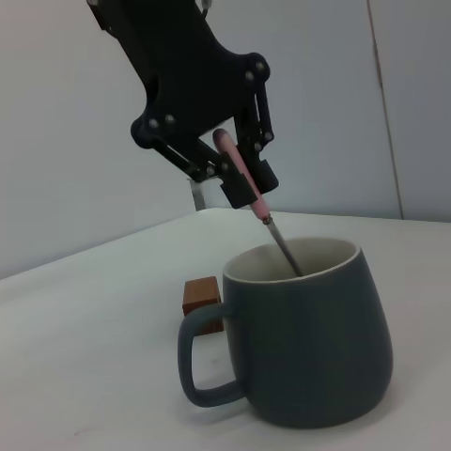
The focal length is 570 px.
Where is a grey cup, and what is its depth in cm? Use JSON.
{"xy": [309, 335], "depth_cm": 30.0}
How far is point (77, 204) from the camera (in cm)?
90.3
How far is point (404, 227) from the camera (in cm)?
64.3
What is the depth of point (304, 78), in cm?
73.0
